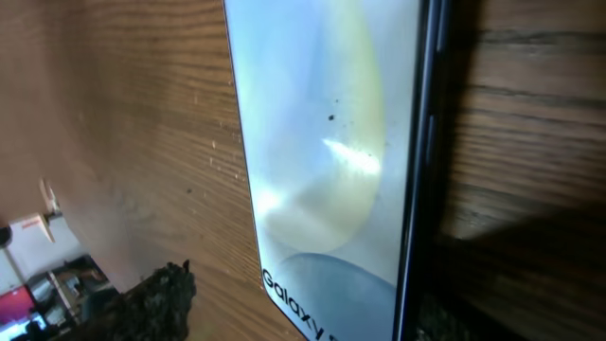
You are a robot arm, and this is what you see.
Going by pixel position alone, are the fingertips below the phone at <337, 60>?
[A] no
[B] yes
[B]

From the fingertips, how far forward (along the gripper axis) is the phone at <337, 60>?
0.6 centimetres

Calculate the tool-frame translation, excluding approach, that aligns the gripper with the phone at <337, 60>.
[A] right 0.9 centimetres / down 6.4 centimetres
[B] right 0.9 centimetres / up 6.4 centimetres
[B]

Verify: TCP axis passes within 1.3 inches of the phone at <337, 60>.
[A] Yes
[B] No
[B]

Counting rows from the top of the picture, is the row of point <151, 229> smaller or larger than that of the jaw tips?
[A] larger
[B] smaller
[B]

